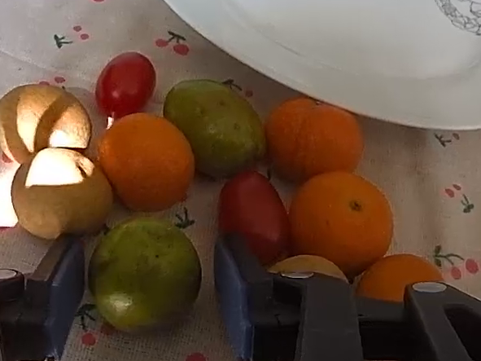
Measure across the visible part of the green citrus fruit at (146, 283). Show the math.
Actual size ≈ 3.0 cm
Edge pixels: (130, 218), (158, 330)
Size in pixels = √((158 − 130)² + (330 − 218)²) = 115 px
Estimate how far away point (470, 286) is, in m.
0.179
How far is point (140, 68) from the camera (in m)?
0.209
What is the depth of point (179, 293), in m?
0.147
